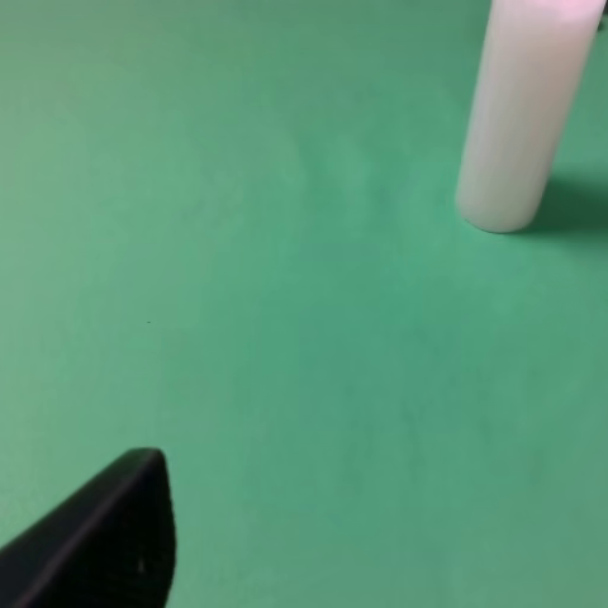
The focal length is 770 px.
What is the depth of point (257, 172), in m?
0.447
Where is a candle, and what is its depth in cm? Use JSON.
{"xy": [538, 38], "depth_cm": 32.2}
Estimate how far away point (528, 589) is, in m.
0.300
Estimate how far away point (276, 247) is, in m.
0.410
